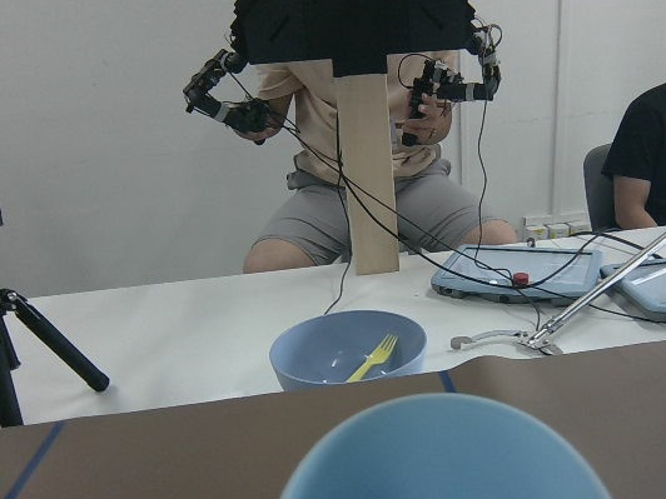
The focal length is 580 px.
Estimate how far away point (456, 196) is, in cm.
143.2
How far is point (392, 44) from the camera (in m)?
1.043
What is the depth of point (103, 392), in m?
0.797
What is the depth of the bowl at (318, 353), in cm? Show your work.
True size ≈ 19.7 cm
Edges: (269, 358), (424, 336)
Apparent size = sqrt((424 - 269)^2 + (358 - 336)^2) = 157 px
Distance = focal length * true size / apparent size = 580 * 19.7 / 157 = 72.8 cm
